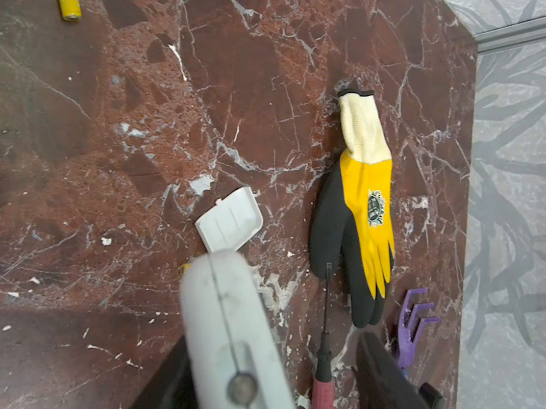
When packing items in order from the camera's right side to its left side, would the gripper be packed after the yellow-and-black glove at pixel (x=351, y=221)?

yes

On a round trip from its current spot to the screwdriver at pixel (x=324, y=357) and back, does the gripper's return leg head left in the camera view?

yes

